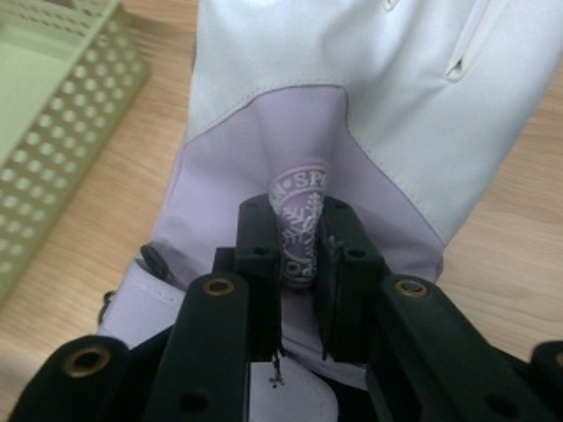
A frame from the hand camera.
what is distance between the surface at (x=69, y=285) and the surface at (x=148, y=27)
I need it in cm.
25.6 centimeters.

When you look at this photo, can you tell me which of the two, the surface at (x=148, y=27) or the surface at (x=90, y=363), is positioned farther away from the camera that took it?
The surface at (x=148, y=27).

How far is the surface at (x=6, y=292) located from the surface at (x=55, y=292) in cm?
3.8 centimeters.

